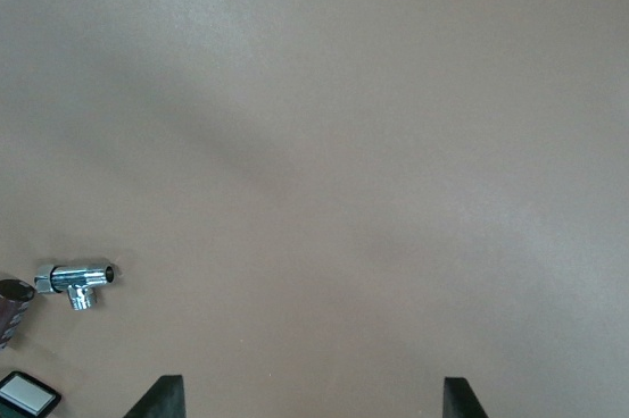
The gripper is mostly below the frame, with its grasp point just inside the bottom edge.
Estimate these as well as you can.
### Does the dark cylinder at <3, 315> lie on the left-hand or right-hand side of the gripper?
left

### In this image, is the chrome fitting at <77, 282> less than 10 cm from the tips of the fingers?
No.

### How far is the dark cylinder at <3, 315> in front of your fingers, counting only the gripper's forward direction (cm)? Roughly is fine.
20

